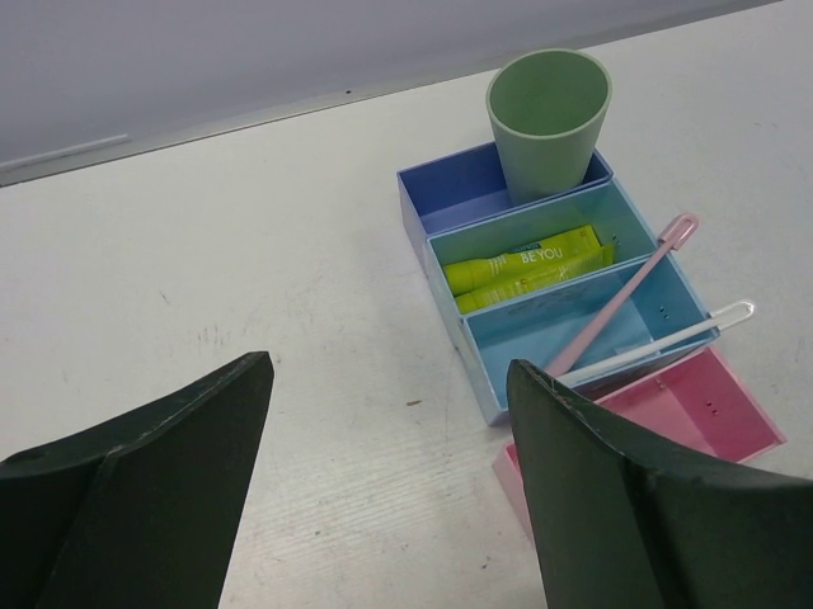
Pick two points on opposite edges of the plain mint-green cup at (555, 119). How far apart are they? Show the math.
Actual span ≈ 10.4 cm
Edges: (538, 52), (572, 186)
Apparent span = √((572 − 538)² + (186 − 52)²) = 138 px
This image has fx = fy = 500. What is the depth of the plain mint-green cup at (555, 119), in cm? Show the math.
Distance = focal length × actual span ÷ apparent span = 500 × 10.4 ÷ 138 = 37.7 cm
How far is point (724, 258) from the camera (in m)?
0.456
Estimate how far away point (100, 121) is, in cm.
56.3
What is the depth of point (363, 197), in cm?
50.7
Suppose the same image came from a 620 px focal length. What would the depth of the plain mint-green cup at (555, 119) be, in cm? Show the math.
Distance = focal length × actual span ÷ apparent span = 620 × 10.4 ÷ 138 = 46.7 cm
